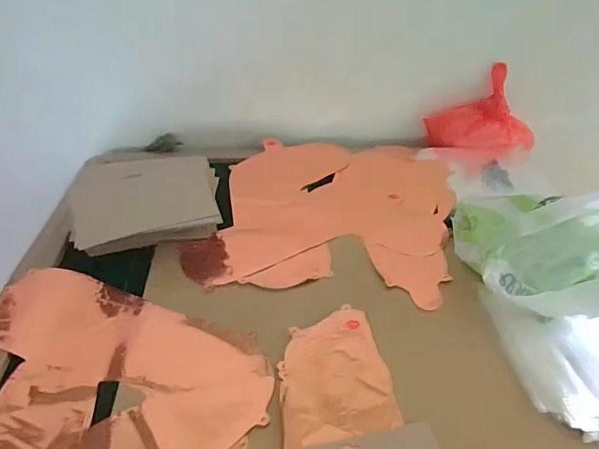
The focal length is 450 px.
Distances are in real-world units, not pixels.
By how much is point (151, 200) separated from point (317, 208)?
28.3cm

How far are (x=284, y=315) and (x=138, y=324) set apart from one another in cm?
18.8

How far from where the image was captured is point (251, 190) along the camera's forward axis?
83.2 cm

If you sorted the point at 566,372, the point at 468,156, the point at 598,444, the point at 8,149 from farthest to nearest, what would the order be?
the point at 8,149, the point at 468,156, the point at 566,372, the point at 598,444

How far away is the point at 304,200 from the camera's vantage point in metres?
0.827

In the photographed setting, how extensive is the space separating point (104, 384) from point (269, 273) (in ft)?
0.817

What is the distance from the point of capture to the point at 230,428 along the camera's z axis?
1.578ft

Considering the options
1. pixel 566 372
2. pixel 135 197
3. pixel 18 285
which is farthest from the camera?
pixel 135 197

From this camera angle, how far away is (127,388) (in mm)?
520

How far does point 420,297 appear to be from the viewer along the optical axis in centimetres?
62.8

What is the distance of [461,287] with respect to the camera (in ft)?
2.081

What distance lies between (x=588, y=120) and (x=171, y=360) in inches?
54.91

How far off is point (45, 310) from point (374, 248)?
0.466m

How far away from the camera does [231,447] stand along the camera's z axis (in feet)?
1.537

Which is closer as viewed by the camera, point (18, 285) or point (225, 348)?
point (225, 348)

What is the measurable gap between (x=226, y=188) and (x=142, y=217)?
0.171 m

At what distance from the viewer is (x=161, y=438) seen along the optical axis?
0.477 m

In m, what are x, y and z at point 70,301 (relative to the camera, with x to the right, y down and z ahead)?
(-0.303, 0.102, 0.617)

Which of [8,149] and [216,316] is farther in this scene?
[8,149]

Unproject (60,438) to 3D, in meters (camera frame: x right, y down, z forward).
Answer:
(-0.252, 0.226, 0.492)

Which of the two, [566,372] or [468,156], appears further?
[468,156]

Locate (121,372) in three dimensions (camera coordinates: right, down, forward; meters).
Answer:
(-0.207, 0.173, 0.538)

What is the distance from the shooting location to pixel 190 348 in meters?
0.547
